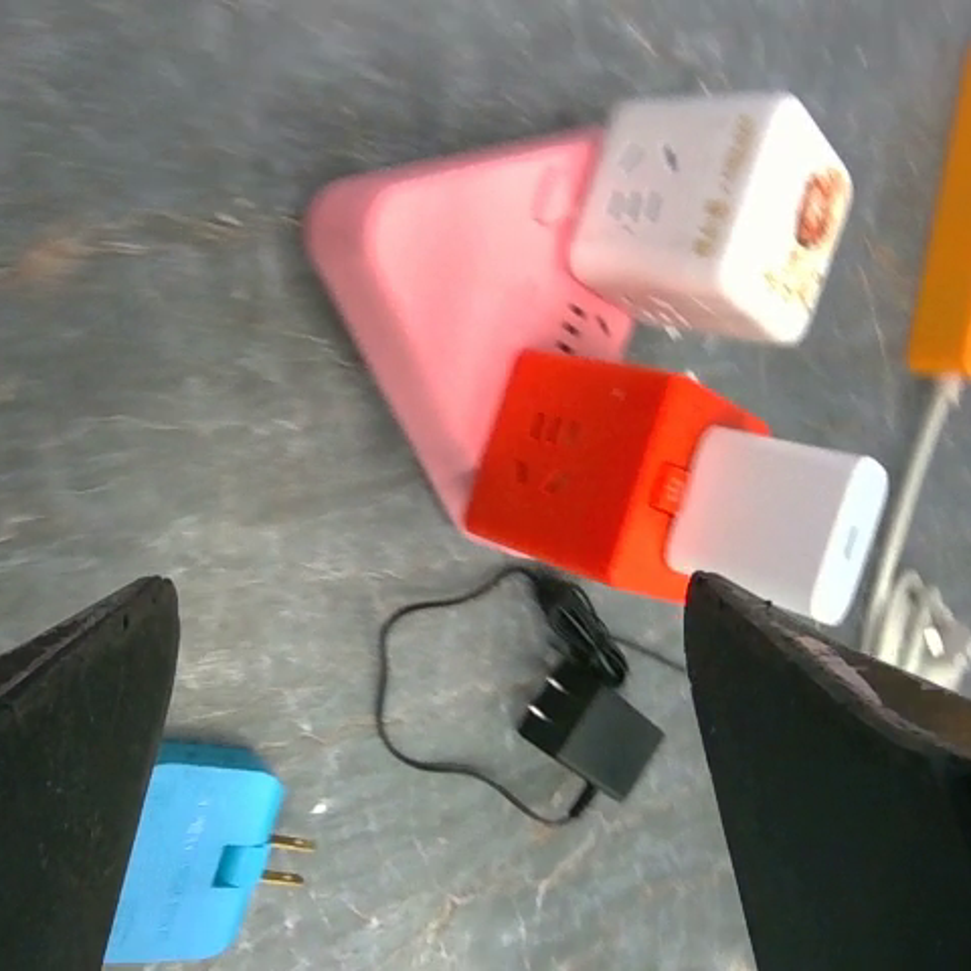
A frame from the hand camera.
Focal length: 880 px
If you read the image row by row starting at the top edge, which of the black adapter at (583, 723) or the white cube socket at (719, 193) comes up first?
the white cube socket

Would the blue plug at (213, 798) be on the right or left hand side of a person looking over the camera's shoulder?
left

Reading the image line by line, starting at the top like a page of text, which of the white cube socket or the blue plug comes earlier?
the white cube socket

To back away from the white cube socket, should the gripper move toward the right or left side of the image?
left

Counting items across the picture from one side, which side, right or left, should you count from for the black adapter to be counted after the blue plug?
left

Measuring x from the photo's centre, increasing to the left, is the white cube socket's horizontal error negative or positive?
negative

